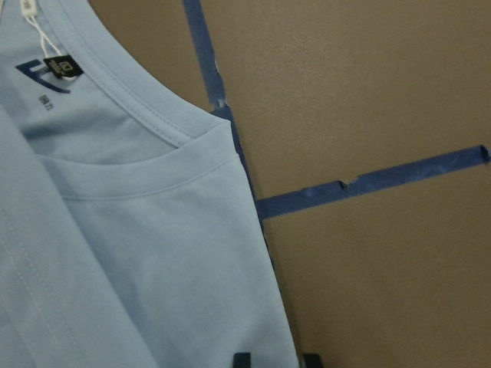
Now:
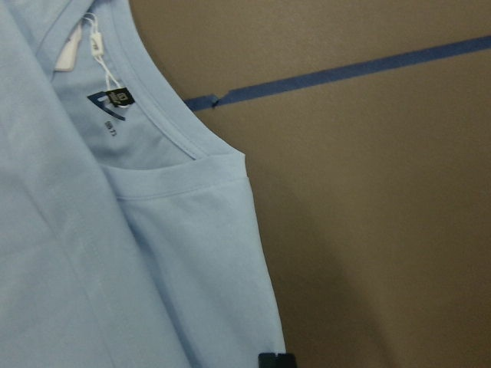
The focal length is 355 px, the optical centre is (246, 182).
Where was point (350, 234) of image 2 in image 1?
out of view
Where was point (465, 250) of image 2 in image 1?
out of view
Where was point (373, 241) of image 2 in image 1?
out of view
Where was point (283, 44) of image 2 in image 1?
out of view
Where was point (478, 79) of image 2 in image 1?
out of view
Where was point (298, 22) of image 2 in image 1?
out of view
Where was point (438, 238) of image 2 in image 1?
out of view
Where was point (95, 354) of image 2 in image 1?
out of view
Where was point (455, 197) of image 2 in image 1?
out of view
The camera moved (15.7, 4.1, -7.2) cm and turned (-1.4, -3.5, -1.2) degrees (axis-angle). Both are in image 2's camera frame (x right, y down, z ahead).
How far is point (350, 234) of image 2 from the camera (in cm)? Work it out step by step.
Same point in image 1: out of view, so can't triangulate
Depth by eye ≈ 21.9 cm
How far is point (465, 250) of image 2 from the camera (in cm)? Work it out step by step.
Same point in image 1: out of view, so can't triangulate
Depth by eye ≈ 21.5 cm
